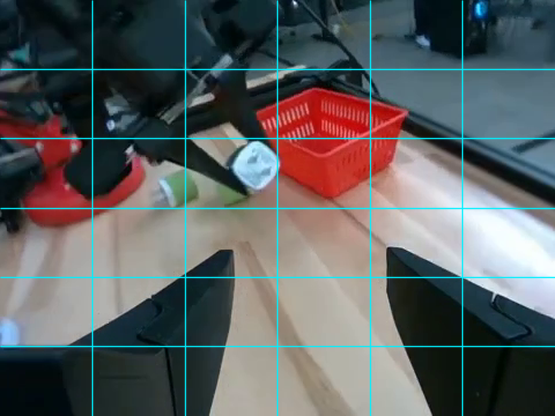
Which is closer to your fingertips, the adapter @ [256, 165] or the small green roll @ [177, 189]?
Of the adapter @ [256, 165] and the small green roll @ [177, 189], the one with less distance to the fingertips is the adapter.

